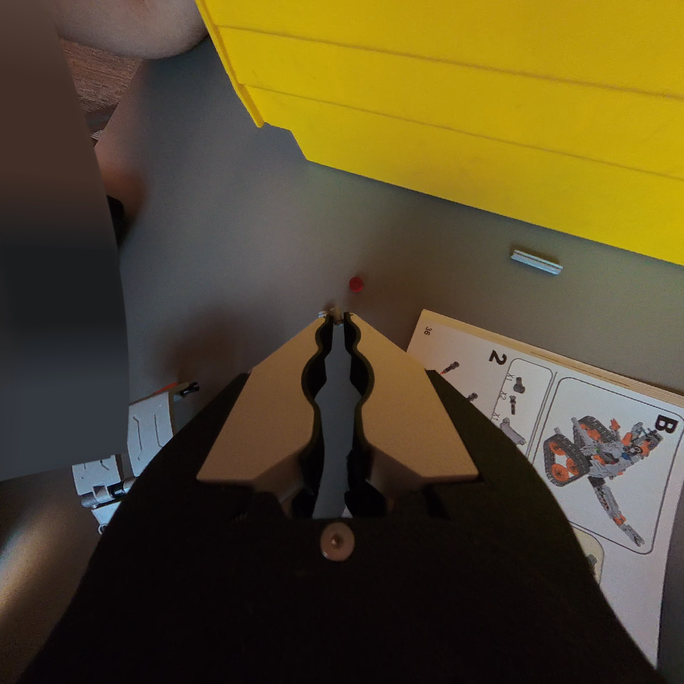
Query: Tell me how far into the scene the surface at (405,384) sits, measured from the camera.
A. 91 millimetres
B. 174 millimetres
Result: A
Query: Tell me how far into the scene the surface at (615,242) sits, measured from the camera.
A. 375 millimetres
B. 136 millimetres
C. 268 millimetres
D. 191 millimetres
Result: B
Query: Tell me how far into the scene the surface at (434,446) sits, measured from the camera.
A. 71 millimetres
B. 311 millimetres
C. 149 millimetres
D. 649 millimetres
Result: A
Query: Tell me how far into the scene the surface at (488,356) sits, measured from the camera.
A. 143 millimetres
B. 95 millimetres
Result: A
